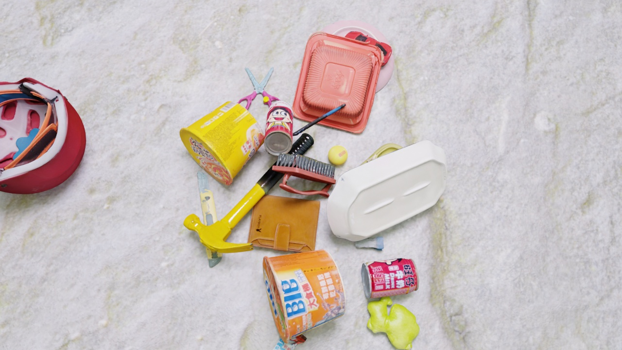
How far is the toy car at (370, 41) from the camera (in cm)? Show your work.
Opposite edges: (349, 31), (387, 62)
Real size ≈ 10.3 cm
Size in the image = √((387 − 349)² + (62 − 31)²) = 49 px
Focal length ≈ 450 px
Distance = focal length × real size ÷ size in the image = 450 × 10.3 ÷ 49 = 94.6 cm
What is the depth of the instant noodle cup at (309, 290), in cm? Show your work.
Opposite edges: (268, 257), (286, 342)
Real size ≈ 15.3 cm
Size in the image = √((286 − 268)² + (342 − 257)²) = 87 px
Distance = focal length × real size ÷ size in the image = 450 × 15.3 ÷ 87 = 79.1 cm
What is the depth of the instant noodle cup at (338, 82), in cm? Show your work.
Opposite edges: (348, 38), (327, 126)
Real size ≈ 18.3 cm
Size in the image = √((348 − 327)² + (126 − 38)²) = 90 px
Distance = focal length × real size ÷ size in the image = 450 × 18.3 ÷ 90 = 91.5 cm
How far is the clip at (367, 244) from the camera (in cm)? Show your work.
Opposite edges: (354, 243), (383, 243)
Real size ≈ 5.6 cm
Size in the image = 383 − 354 = 29 px
Distance = focal length × real size ÷ size in the image = 450 × 5.6 ÷ 29 = 86.9 cm
